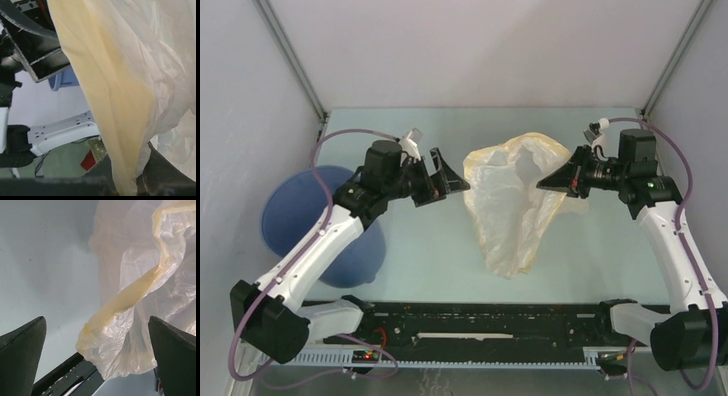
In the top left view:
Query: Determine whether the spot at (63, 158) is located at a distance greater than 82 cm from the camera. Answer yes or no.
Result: Yes.
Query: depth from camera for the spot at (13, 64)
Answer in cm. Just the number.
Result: 39.4
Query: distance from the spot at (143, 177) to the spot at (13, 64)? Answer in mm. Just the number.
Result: 357
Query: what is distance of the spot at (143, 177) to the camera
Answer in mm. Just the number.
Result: 74
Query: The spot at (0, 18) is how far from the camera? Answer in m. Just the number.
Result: 0.297
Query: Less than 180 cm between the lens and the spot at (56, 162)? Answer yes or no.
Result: Yes.
